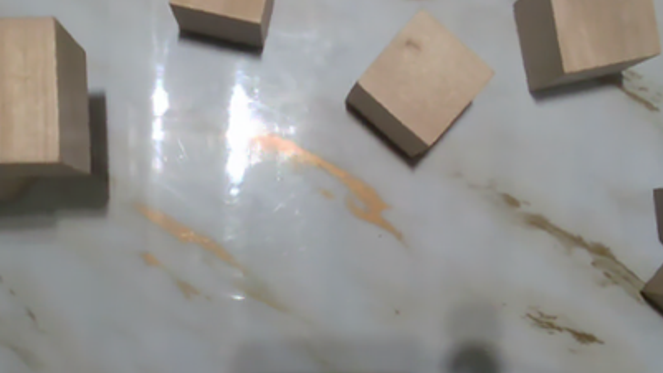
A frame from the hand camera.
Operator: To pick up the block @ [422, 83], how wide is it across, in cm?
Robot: Best guess: 5.8 cm.
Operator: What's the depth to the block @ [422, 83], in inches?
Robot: 14.7 in or so.
